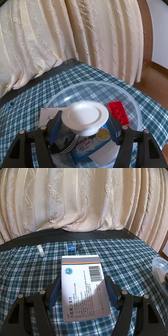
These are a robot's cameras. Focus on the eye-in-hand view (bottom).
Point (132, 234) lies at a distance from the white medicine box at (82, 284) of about 58 cm.
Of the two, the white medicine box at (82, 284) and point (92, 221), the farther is point (92, 221).
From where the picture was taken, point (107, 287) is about 10 cm away.
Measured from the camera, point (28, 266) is 21 cm away.
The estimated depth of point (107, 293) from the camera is 10 cm.
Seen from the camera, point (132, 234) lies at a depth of 51 cm.
